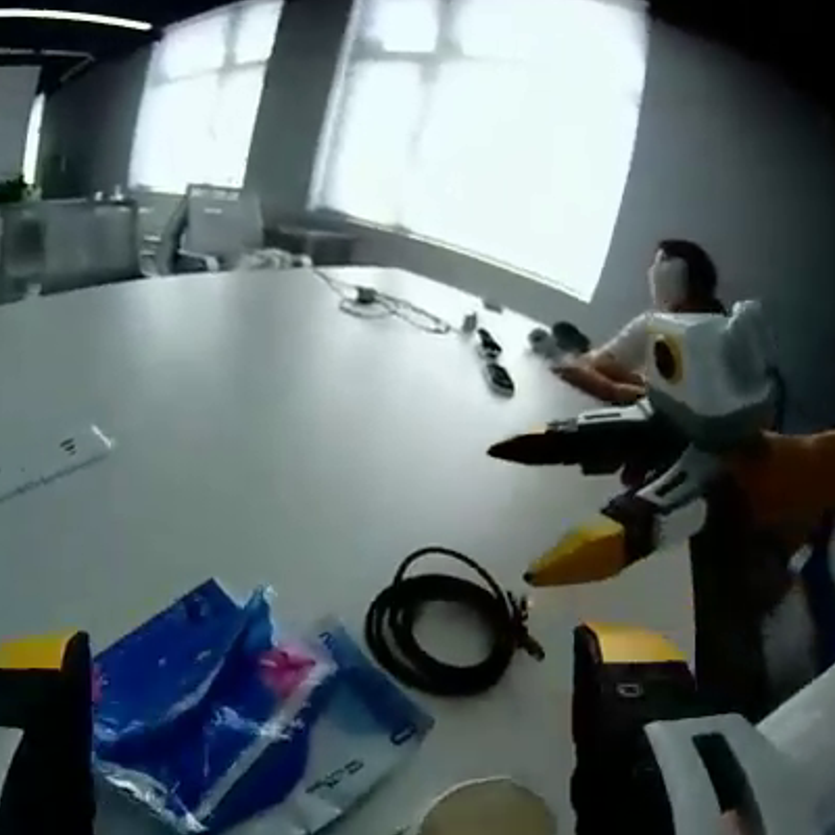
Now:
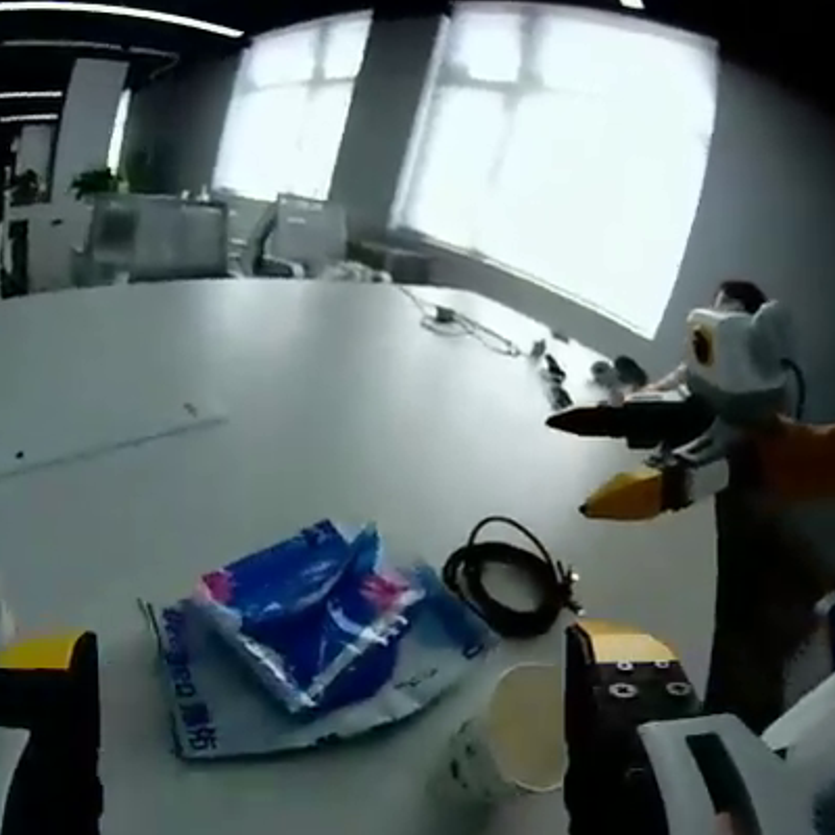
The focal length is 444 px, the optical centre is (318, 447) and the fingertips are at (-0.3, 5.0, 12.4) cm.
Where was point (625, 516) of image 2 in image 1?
[581, 579]
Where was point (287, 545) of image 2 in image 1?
[164, 620]
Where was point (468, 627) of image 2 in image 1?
[395, 706]
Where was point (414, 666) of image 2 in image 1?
[331, 761]
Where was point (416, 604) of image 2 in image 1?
[328, 681]
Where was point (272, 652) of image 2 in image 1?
[143, 776]
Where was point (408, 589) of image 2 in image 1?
[316, 664]
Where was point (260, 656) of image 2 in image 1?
[126, 786]
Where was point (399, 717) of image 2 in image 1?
[315, 828]
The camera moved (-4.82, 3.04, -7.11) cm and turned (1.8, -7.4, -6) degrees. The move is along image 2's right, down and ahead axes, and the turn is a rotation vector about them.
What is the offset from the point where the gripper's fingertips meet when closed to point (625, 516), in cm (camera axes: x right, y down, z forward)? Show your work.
Same point in image 1: (581, 579)
Lens distortion: too large to triangulate
Depth ~ 19.0 cm
Right of the camera ~ 16.0 cm
Down from the camera ~ 3.6 cm
Offset = (right, down, depth) - fingertips = (16.0, 3.6, 19.0) - (-0.3, 5.0, 12.4) = (16.3, -1.4, 6.6) cm
Between the fingers? no
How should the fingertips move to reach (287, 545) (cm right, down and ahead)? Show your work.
Same point in image 1: (164, 620)
Lens distortion: too large to triangulate
Depth ~ 30.8 cm
Right of the camera ~ -2.2 cm
Down from the camera ~ 7.0 cm
Offset = (right, down, depth) - fingertips = (-2.2, 7.0, 30.8) - (-0.3, 5.0, 12.4) = (-1.9, 2.0, 18.4) cm
Between the fingers? no
